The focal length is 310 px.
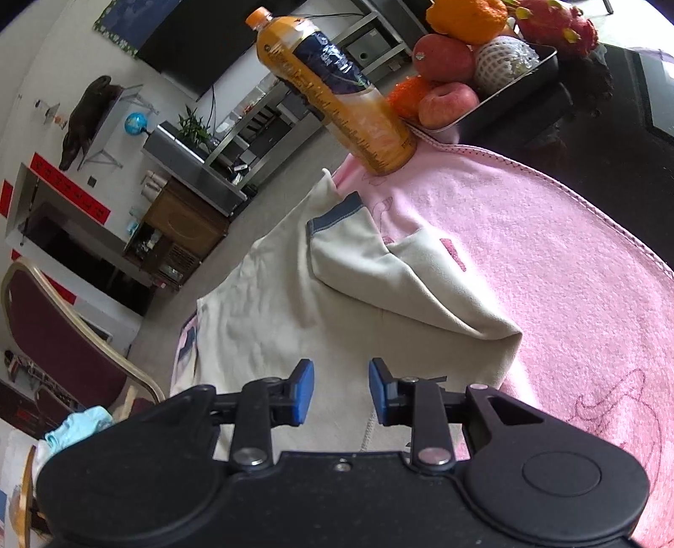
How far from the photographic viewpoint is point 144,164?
2.11 metres

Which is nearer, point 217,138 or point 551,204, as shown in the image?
point 551,204

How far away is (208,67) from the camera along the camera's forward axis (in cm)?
177.4

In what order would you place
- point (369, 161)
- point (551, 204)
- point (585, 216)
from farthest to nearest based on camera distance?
point (369, 161) > point (551, 204) > point (585, 216)

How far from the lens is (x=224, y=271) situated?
6.291 feet

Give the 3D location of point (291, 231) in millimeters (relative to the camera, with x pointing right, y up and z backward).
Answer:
(-74, 70, -512)

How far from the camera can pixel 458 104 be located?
316 millimetres

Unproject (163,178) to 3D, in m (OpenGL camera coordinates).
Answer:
(-1.352, 0.764, -2.123)

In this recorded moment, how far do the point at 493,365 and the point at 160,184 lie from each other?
2.50m

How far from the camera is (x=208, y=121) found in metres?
2.06

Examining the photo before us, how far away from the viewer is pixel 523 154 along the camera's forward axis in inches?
10.82

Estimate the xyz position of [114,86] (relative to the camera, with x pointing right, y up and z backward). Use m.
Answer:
(-1.571, 1.350, -1.511)

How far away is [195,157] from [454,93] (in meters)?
2.18

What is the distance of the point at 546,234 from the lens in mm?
214

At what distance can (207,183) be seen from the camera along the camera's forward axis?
2.18 metres

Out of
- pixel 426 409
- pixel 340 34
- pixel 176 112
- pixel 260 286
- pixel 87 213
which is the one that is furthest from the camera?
pixel 87 213

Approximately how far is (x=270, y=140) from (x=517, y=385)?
231.5 centimetres

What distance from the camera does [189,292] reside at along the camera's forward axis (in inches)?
90.38

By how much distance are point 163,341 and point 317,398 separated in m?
2.42

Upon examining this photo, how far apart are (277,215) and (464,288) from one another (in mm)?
1650

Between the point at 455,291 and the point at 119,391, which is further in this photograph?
the point at 119,391

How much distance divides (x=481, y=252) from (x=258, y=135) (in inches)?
87.82

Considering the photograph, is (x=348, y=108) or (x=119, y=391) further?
(x=119, y=391)
